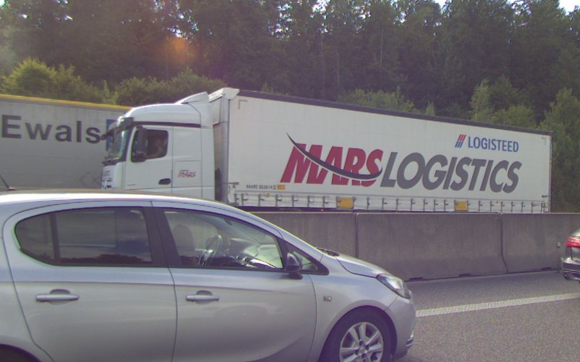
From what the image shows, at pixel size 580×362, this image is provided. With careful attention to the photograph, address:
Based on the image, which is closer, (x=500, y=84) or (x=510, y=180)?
(x=510, y=180)

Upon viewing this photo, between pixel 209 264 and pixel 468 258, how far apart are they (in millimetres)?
7614

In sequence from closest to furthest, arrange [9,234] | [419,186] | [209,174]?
1. [9,234]
2. [209,174]
3. [419,186]

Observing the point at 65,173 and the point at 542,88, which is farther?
the point at 542,88

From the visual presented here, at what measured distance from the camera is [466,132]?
19.0 metres

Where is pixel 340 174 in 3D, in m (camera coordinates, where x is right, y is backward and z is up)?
(1.58, -16.59, 0.18)

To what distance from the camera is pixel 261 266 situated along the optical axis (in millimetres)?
3854

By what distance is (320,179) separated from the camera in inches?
640

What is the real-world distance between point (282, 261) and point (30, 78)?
128ft

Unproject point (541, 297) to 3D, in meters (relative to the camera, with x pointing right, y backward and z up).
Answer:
(3.69, -7.63, -1.65)

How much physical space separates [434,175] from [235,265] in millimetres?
15576

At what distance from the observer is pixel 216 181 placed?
1483 centimetres

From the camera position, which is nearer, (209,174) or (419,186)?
(209,174)

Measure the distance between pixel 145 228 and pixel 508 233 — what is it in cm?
910

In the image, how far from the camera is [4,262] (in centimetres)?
320

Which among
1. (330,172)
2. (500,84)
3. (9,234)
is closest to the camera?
(9,234)

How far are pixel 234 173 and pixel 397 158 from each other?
5704 millimetres

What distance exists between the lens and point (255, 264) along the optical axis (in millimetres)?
3820

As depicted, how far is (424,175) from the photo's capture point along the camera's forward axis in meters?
18.1

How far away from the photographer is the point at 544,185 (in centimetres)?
2091

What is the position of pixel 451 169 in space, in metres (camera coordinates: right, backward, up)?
(5.73, -18.74, 0.40)

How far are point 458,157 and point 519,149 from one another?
3.24 meters

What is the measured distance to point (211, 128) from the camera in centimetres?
1479
